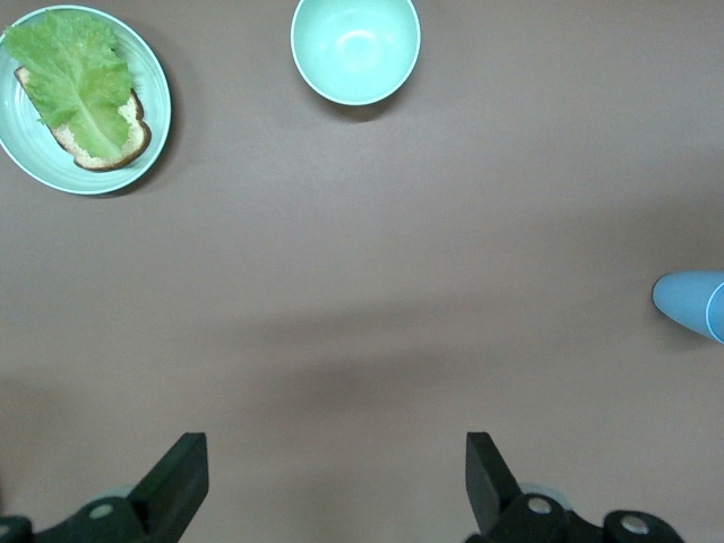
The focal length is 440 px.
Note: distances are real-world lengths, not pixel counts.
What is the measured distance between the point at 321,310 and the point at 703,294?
419mm

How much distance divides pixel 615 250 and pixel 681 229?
85 mm

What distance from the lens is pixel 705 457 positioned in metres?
0.582

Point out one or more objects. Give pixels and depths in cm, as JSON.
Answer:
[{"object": "mint-green bowl", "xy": [354, 49], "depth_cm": 48.7}]

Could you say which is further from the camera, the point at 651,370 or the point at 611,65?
the point at 651,370

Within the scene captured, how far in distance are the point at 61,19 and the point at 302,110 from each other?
10.22 inches

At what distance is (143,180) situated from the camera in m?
0.509

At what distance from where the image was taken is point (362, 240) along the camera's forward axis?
52.6cm

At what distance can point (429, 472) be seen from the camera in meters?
0.576

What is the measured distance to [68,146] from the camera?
48.3cm

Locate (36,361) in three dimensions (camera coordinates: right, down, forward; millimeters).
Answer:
(-408, 106, 539)

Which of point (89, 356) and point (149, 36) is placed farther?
point (89, 356)

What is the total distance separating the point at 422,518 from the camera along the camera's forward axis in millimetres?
587

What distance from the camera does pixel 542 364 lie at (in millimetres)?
557

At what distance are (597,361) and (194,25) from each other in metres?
0.628

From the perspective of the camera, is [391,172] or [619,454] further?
[619,454]

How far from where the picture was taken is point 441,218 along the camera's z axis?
1.723 ft

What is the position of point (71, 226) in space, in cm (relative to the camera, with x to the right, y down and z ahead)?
(-34.8, -5.9, 51.5)
